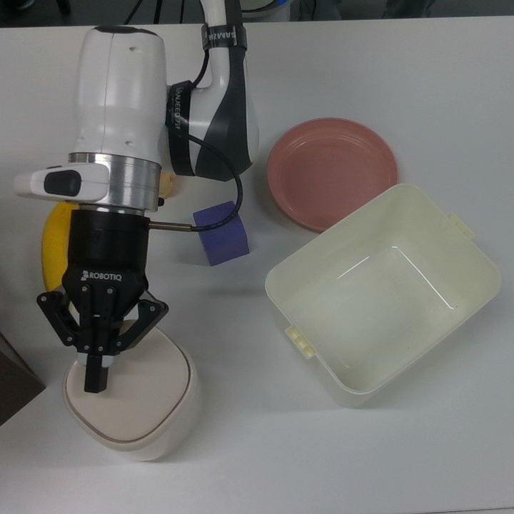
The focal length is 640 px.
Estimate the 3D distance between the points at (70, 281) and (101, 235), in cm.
6.6
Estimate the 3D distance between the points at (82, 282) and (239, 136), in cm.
22.3
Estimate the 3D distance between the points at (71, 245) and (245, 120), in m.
0.225
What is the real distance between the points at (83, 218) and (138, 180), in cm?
6.3
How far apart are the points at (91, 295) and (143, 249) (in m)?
0.067
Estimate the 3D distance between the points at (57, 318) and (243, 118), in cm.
28.3
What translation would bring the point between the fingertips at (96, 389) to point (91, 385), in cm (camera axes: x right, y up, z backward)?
-0.2, 0.6, 0.9
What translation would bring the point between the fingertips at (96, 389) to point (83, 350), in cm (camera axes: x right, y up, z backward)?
-0.9, 4.0, 1.0
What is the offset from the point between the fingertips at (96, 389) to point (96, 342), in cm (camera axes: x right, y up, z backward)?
-0.1, 4.6, -0.4
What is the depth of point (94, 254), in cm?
59.6
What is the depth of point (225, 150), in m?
0.680
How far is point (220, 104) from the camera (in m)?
0.680
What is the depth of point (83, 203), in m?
0.615
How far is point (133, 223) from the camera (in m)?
0.610
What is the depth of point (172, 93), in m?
0.688
